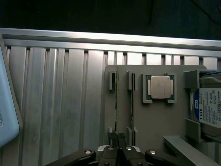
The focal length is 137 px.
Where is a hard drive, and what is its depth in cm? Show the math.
Position in the image: (208, 107)
Endpoints: (205, 73), (205, 133)
Size in the image = 133 − 73 = 60 px
True size ≈ 10.0 cm
Distance from the camera = focal length × true size / size in the image = 137 × 10.0 / 60 = 22.8 cm
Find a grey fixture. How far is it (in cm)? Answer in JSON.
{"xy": [155, 121], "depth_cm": 26.8}
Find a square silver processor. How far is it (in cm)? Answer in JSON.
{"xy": [160, 87], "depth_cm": 25.6}
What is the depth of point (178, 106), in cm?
27.0
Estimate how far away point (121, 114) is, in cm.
26.6
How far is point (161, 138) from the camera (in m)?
0.27
